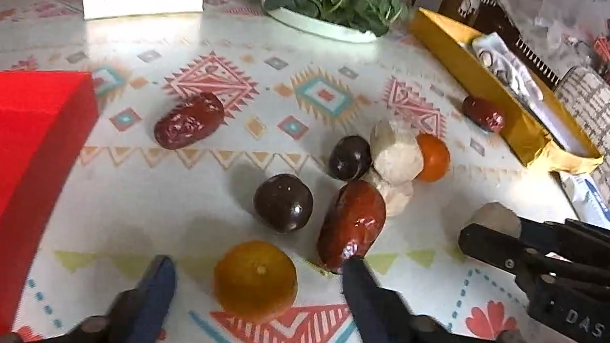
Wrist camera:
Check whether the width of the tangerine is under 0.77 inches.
nope
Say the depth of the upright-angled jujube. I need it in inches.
5.3
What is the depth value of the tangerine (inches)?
4.3
